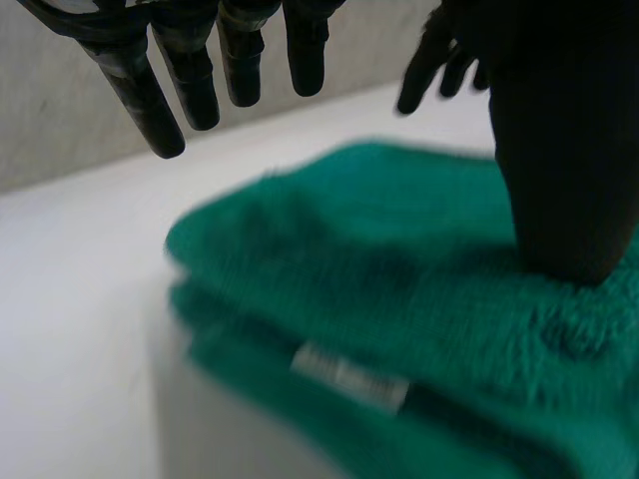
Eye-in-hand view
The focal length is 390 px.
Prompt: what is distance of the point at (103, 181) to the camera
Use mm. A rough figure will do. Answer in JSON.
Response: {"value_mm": 541}

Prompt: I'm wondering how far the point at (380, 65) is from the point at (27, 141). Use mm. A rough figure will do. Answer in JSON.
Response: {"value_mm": 593}

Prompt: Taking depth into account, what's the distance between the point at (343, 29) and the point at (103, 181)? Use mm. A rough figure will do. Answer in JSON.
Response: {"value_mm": 471}

